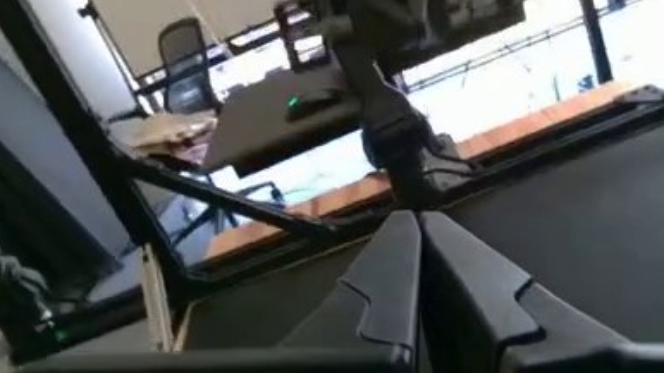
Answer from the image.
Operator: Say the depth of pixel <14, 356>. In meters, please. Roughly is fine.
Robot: ~0.89 meters.
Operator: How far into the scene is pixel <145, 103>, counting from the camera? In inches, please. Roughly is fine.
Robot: ~137 inches.
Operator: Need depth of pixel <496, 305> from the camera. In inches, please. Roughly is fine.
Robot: ~3 inches.
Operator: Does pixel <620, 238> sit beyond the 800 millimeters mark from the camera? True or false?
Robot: False.
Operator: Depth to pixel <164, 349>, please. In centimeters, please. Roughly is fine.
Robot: ~75 centimeters.
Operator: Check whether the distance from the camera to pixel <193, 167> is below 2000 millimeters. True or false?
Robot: False.
